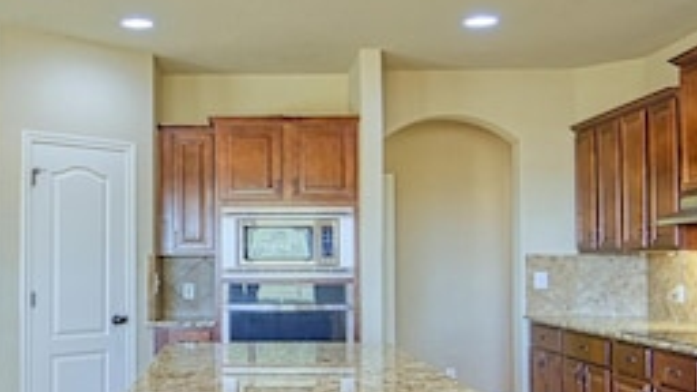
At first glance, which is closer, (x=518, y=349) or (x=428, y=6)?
(x=428, y=6)

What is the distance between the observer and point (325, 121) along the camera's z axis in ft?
19.9

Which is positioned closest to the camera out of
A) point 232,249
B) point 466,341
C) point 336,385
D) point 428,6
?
point 336,385

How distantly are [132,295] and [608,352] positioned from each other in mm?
2844

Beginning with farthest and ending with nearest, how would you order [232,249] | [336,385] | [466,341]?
[466,341] → [232,249] → [336,385]

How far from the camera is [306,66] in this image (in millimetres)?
6421

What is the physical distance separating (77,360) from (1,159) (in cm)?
130

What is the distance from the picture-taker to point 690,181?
16.2ft

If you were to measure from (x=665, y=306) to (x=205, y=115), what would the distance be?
3.33 m

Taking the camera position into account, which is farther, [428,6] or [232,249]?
[232,249]

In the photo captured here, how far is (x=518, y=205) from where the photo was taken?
6692 millimetres

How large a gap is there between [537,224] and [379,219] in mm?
1313

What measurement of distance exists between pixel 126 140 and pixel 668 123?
3.17 meters

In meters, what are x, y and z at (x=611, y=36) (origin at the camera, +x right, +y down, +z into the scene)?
(1.54, -0.94, 5.80)

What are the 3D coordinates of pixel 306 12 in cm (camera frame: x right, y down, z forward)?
(-24, -98, 500)

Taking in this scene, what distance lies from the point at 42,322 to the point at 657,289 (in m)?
3.96

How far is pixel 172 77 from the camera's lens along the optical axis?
6580 millimetres

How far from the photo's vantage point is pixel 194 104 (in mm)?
6604

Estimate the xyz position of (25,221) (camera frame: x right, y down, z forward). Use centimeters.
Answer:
(-186, 15, 517)

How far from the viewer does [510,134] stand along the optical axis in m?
6.73

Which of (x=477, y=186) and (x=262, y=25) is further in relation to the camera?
(x=477, y=186)

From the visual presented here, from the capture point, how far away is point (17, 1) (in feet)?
15.2

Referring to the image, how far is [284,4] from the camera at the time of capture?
483 centimetres
